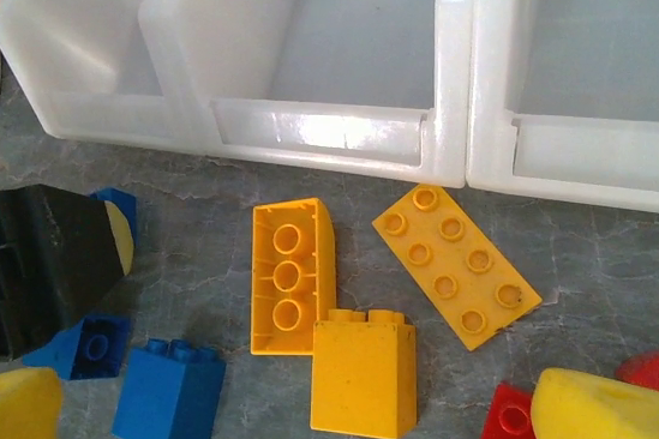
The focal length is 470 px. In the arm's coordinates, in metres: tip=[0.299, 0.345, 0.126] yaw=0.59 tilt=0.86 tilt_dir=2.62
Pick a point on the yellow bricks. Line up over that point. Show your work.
Yellow bricks: pixel (292, 277)
Going straight down, the gripper lands at: (405, 376)
Error right in the image ≈ -0.048 m
Error up in the image ≈ 0.039 m
Image right, in the arm's axes = (cos(yaw), sin(yaw)) = (cos(0.59), sin(0.59)) = (0.831, 0.556)
Image up, in the arm's axes = (-sin(yaw), cos(yaw)) = (-0.556, 0.831)
Move = error right * image right + error up * image up = -0.048 * (0.831, 0.556) + 0.039 * (-0.556, 0.831) = (-0.062, 0.006) m
New position = tip + move = (0.299, 0.345) + (-0.062, 0.006) = (0.237, 0.351) m
Distance to move = sqrt((-0.062)^2 + 0.006^2) = 0.062 m
Lined up to begin with (within 0.02 m)? 0.062 >= 0.02, so no
